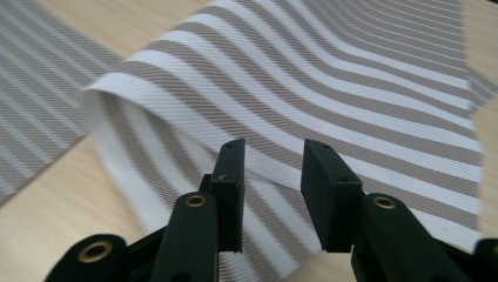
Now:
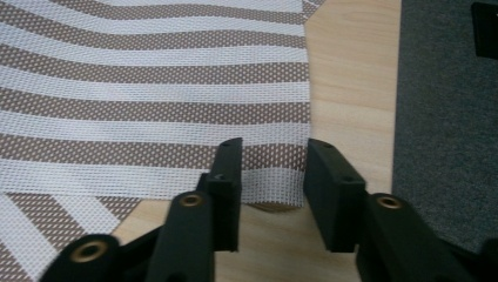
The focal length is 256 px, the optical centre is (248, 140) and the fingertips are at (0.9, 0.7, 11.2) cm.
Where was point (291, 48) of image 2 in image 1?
[457, 117]
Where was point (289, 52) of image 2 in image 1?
[454, 119]
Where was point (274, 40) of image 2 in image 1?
[443, 106]
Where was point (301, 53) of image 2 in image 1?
[465, 121]
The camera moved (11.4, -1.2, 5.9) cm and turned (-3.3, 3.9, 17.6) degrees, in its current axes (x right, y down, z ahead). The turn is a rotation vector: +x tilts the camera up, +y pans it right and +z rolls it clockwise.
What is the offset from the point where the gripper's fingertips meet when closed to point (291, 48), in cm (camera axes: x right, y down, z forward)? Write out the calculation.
In image 1: (457, 117)
Lens distortion: small
With the camera's turn undone = (457, 117) rotated by (3.3, -3.9, -17.6) degrees = (414, 46)
Parallax in x = 414 - 291 = 123 px
Pixels from centre = 414 - 248 = 166 px
Depth = (focal length * move right - pixels from centre * move ahead) / parallax = (256 * 11.4 - 166 * 5.9) / 123 = (2918.4 - 979.4) / 123 = 1939 / 123 = 15.8 cm
Right of the camera = (x - centre x) * depth / focal length = (291 - 248) * 15.8 / 256 = 2.7 cm
Down from the camera = (y - centre y) * depth / focal length = (48 - 140) * 15.8 / 256 = -5.7 cm
From the fingertips = (right, down, depth) - fingertips = (2.7, -5.7, 15.8) - (0.9, 0.7, 11.2) = (1.8, -6.4, 4.6) cm
Between the fingers? no
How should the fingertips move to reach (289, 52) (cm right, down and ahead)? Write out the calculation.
In image 1: (454, 119)
Lens distortion: small
With the camera's turn undone = (454, 119) rotated by (3.3, -3.9, -17.6) degrees = (412, 49)
Parallax in x = 412 - 289 = 123 px
Pixels from centre = 412 - 248 = 164 px
Depth = (focal length * move right - pixels from centre * move ahead) / parallax = (256 * 11.4 - 164 * 5.9) / 123 = (2918.4 - 967.6) / 123 = 1950.8 / 123 = 15.9 cm
Right of the camera = (x - centre x) * depth / focal length = (289 - 248) * 15.9 / 256 = 2.5 cm
Down from the camera = (y - centre y) * depth / focal length = (52 - 140) * 15.9 / 256 = -5.5 cm
From the fingertips = (right, down, depth) - fingertips = (2.5, -5.5, 15.9) - (0.9, 0.7, 11.2) = (1.6, -6.2, 4.7) cm
Between the fingers? no
